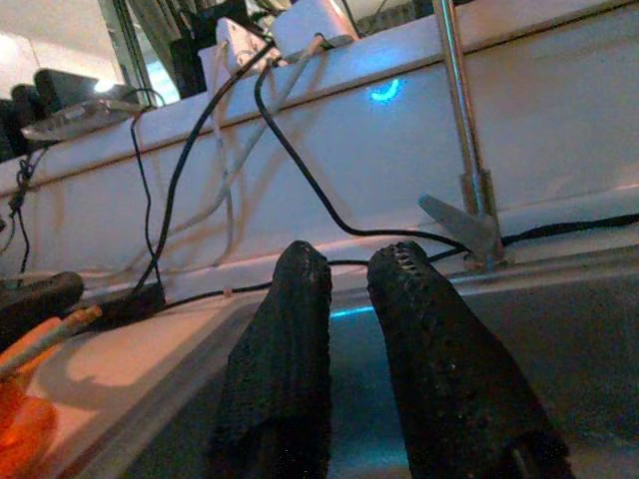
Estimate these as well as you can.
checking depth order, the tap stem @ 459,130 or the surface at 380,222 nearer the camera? the tap stem @ 459,130
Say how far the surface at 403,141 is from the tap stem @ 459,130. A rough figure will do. 0.06 metres
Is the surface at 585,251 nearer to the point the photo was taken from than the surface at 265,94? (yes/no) yes
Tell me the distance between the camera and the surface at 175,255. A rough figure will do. 0.51 metres
